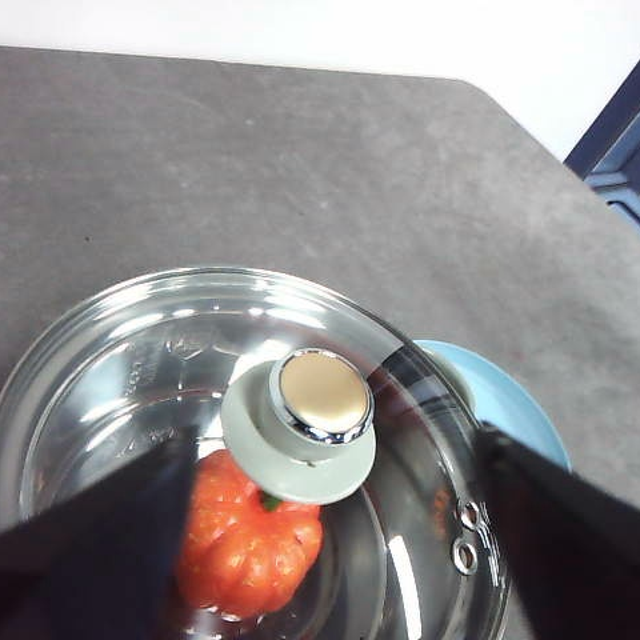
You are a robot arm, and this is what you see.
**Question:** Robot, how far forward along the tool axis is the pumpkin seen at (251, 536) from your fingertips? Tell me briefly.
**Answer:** 0.118 m ahead.

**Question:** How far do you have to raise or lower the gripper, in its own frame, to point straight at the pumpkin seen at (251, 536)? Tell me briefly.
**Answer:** Target offset 0.124 m down.

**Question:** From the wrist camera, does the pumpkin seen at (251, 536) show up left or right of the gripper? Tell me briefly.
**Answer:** left

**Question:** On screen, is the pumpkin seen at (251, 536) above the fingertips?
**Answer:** No.

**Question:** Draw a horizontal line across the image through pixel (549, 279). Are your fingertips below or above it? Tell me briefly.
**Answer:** The fingertips appear below pixel (549, 279) in the image.

